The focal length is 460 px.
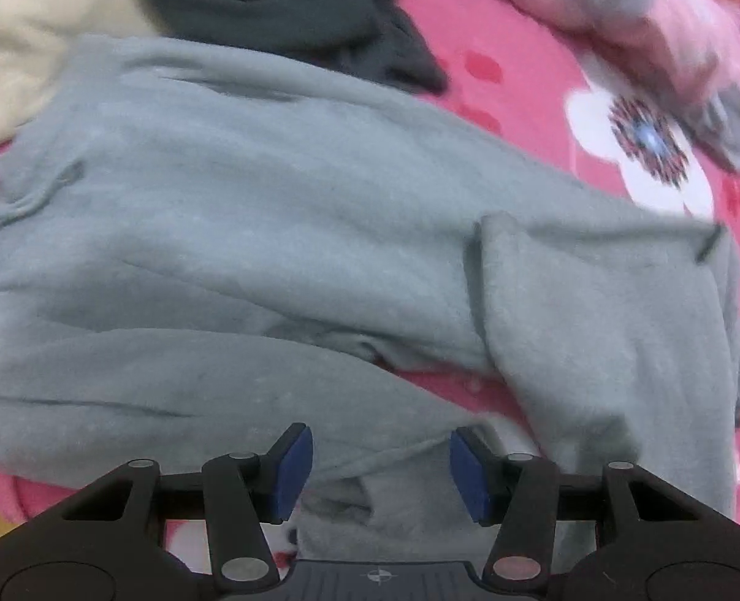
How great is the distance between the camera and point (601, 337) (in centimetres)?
31.6

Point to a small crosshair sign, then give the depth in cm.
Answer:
(378,576), 5.8 cm

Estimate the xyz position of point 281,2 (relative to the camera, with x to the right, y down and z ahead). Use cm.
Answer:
(-7.0, -23.7, 30.5)

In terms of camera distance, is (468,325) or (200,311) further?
(468,325)

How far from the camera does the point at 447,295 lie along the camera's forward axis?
29.9 cm

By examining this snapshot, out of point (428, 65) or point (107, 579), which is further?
point (428, 65)

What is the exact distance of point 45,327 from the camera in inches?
8.27

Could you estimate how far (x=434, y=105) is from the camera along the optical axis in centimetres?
37.7

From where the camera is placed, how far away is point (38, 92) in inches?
10.46

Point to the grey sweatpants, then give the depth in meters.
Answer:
(233, 269), 0.257 meters

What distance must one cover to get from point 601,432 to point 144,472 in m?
0.283

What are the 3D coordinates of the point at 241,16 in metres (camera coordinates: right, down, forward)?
(-0.100, -0.223, 0.302)

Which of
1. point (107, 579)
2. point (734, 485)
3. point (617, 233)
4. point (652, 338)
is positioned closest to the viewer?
point (107, 579)

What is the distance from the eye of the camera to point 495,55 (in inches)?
16.61

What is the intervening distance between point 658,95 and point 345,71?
1.353ft

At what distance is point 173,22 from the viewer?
0.951 ft

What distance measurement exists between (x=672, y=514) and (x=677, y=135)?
1.889ft

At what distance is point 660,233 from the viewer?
15.00 inches

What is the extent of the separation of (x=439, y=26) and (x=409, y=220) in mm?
262
